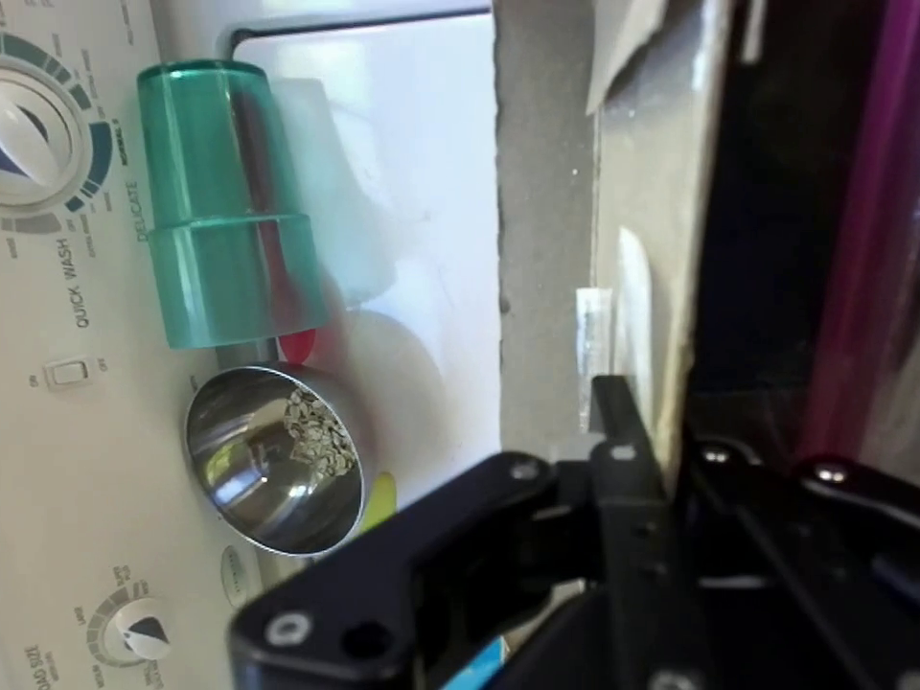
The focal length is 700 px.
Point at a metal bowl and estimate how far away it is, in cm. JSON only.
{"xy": [293, 506], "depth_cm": 43.4}
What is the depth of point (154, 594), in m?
0.44
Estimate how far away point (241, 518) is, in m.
0.42
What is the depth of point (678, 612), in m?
0.08
